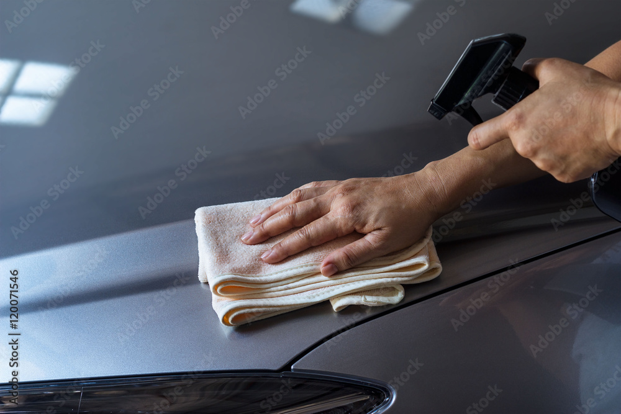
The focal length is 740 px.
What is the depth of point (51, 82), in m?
0.726
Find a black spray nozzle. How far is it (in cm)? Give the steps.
Location: (484, 78)
Opposite edges: (431, 114), (525, 42)
Span in the image = √((525 − 431)² + (114 − 42)²) = 118 px
True span ≈ 9.9 cm
Depth = focal length × true span ÷ span in the image = 740 × 9.9 ÷ 118 = 62.1 cm
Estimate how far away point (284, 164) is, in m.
0.673
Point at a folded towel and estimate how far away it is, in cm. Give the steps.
Location: (295, 272)
Opposite edges: (200, 261), (433, 278)
Span in the image = √((433 − 200)² + (278 − 261)²) = 234 px
True span ≈ 18.9 cm
Depth = focal length × true span ÷ span in the image = 740 × 18.9 ÷ 234 = 59.8 cm
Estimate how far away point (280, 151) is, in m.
0.679
